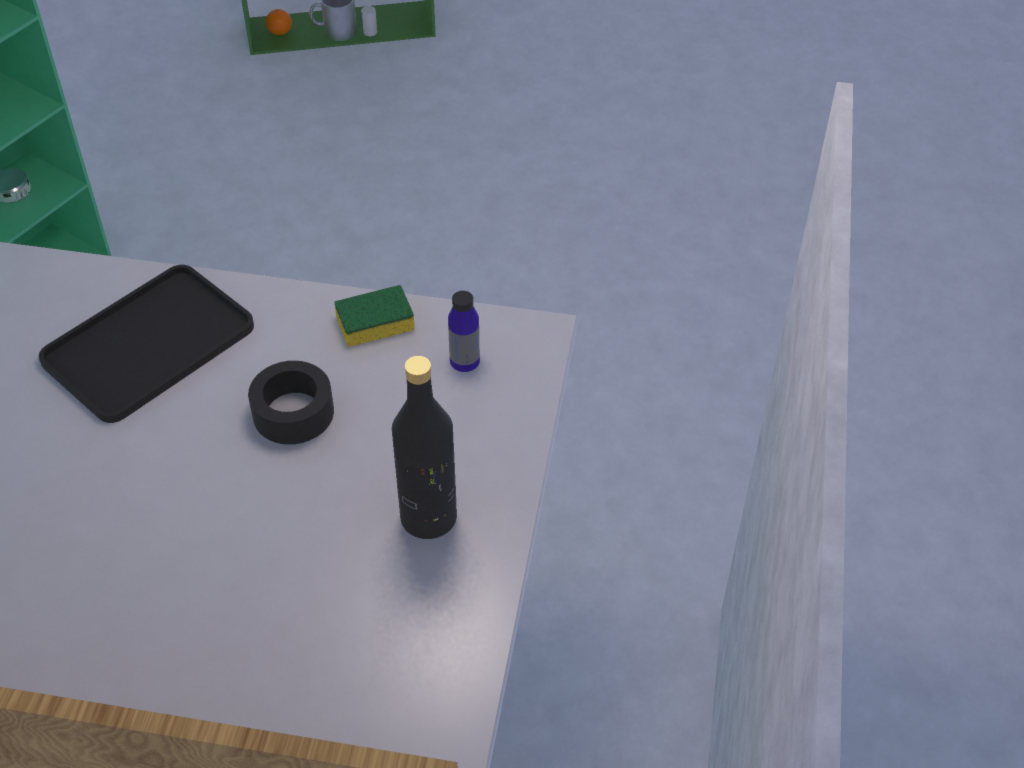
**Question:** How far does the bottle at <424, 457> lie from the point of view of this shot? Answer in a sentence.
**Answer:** I'd say 1.69 meters.

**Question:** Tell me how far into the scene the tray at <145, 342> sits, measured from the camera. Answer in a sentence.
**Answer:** It's roughly 2.05 meters from the lens.

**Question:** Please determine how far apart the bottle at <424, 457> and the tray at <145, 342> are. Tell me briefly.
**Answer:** About 0.58 meters apart.

